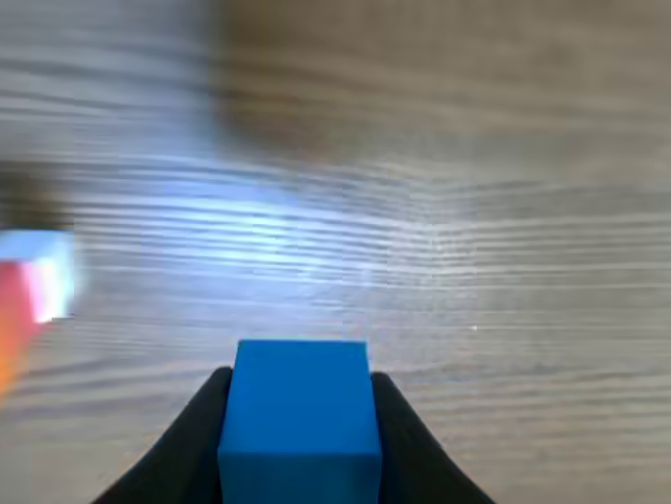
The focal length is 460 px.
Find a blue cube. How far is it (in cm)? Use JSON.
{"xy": [299, 452], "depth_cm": 7.0}
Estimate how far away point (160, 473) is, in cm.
6.2
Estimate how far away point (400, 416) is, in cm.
7.4
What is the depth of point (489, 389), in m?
0.227
